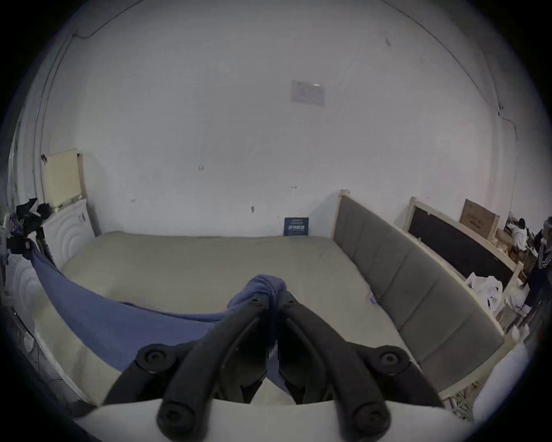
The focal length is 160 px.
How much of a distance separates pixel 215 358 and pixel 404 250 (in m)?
0.655

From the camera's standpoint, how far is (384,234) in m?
0.594

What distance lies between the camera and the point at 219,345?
0.052m

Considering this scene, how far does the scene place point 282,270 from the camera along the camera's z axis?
0.796 m

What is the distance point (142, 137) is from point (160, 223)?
0.660 metres

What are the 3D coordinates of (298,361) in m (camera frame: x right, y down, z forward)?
(0.011, 0.072, 0.063)

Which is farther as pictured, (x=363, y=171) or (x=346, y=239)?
(x=363, y=171)

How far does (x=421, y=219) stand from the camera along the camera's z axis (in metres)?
1.134

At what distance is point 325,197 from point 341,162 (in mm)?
267

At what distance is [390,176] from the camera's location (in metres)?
1.077

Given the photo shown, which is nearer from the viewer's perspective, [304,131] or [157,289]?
[157,289]

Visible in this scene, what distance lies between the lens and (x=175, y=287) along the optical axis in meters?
0.621

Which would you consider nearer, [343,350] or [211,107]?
[343,350]

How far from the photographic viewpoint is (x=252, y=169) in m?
0.995

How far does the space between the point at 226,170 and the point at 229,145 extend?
0.159 m

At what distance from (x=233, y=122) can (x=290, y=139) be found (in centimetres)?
37.3

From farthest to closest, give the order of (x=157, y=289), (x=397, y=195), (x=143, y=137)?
(x=397, y=195), (x=143, y=137), (x=157, y=289)

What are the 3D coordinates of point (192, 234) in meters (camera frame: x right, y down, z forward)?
(-0.621, 0.101, 1.111)

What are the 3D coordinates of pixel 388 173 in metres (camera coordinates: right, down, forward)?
(0.891, -0.375, 1.068)

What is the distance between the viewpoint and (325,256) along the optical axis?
896 mm

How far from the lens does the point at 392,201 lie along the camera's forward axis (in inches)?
45.95

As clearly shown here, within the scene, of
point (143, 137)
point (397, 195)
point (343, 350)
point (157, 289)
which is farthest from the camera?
point (397, 195)

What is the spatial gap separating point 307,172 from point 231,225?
0.628m
